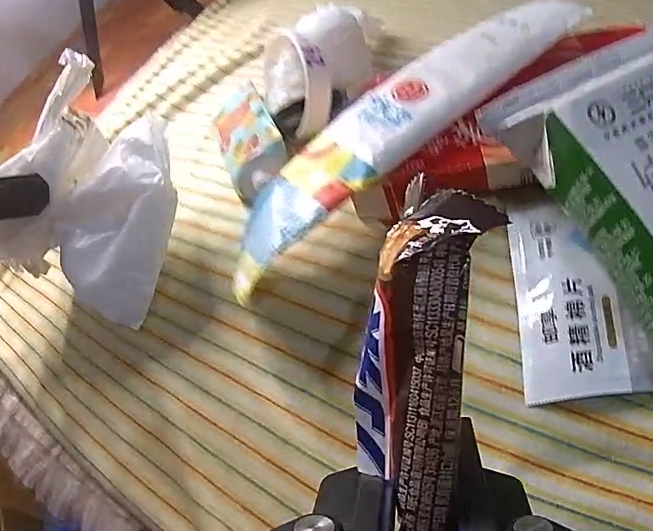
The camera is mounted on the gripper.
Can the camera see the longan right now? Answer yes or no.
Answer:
No.
What is the distance between the camera and the spot at (x=303, y=161)? Answer in a sentence.
Answer:
In camera coordinates, the spot at (x=303, y=161) has a depth of 19.8 cm.
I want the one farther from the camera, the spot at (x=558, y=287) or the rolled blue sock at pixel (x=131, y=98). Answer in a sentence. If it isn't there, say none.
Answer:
none
Is the spot at (x=195, y=172) farther from the camera than the spot at (x=494, y=73), or is it the other way around? Answer in a sentence.
Answer:
Measured from the camera, the farther of the spot at (x=195, y=172) and the spot at (x=494, y=73) is the spot at (x=195, y=172).
Kindly provide the distance between the long tube pack at pixel (x=408, y=116) and the spot at (x=505, y=436). Answer in a sentence. If it isn't there, say none.
Answer:
A string stretched from the long tube pack at pixel (x=408, y=116) to the spot at (x=505, y=436) would measure 12.0 cm.
